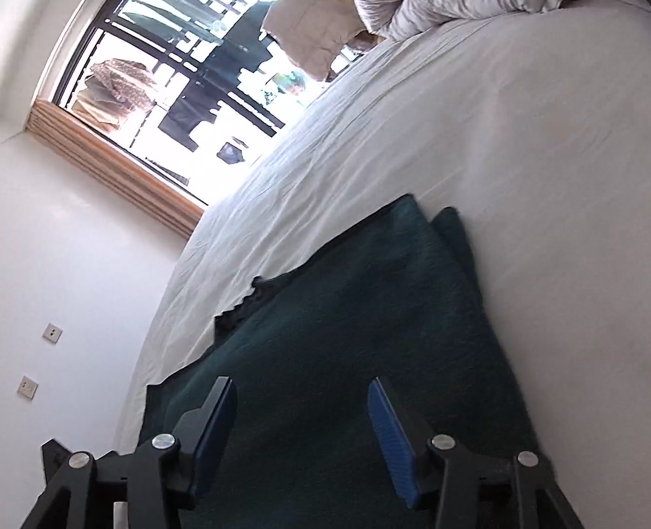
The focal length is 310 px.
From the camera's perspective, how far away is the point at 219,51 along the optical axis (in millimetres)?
2300

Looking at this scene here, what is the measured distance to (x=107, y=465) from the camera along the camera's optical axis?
5.4cm

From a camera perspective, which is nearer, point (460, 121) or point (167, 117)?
point (460, 121)

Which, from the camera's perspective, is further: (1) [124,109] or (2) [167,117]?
(2) [167,117]

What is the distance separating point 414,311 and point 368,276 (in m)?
0.059

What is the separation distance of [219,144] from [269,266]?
3596mm

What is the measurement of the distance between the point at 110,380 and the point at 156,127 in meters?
3.027

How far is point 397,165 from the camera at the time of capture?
0.336 m

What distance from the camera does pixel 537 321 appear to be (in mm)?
128

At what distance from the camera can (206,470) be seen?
6.5cm

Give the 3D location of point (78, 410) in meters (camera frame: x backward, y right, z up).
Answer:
(-0.997, -1.193, -0.669)

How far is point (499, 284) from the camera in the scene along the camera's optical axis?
158 mm

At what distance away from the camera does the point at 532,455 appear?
60mm

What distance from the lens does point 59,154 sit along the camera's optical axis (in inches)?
68.11

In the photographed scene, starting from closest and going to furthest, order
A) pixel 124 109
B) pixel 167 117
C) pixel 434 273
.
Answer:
pixel 434 273
pixel 124 109
pixel 167 117

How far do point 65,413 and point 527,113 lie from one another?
1.792 meters

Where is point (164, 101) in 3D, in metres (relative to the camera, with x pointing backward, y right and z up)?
(-2.720, -1.714, 1.881)
